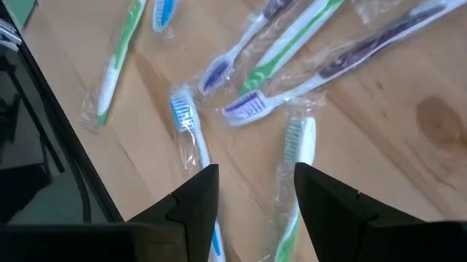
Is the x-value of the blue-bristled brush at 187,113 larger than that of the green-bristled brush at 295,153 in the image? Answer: no
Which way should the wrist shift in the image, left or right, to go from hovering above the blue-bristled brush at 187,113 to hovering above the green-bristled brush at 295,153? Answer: right
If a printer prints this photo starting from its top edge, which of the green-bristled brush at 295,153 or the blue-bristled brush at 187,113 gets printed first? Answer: the blue-bristled brush
